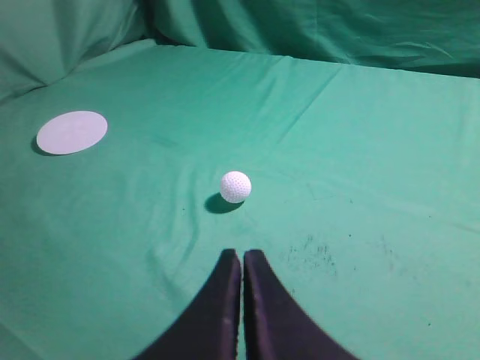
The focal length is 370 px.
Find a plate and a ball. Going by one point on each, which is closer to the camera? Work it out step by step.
Plate: pixel (72, 133), depth ≈ 65.8 cm
Ball: pixel (234, 187), depth ≈ 44.1 cm
Depths: 44.1 < 65.8
Answer: ball
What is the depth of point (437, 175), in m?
0.46
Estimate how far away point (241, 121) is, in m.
0.63
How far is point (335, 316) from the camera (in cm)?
33.7
